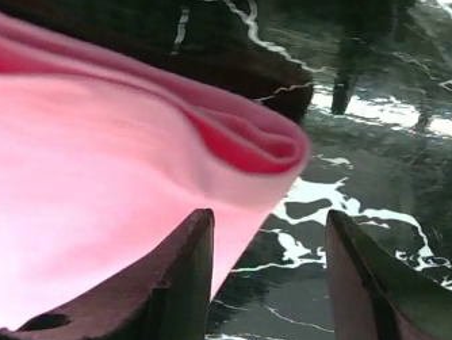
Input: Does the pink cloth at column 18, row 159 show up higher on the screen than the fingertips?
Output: Yes.
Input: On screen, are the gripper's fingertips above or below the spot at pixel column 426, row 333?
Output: The gripper's fingertips appear above the spot at pixel column 426, row 333 in the picture.
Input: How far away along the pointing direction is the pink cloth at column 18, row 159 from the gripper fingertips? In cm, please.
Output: 2.7 cm forward.
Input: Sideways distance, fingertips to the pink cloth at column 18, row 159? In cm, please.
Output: It comes to 8.0 cm to the left.
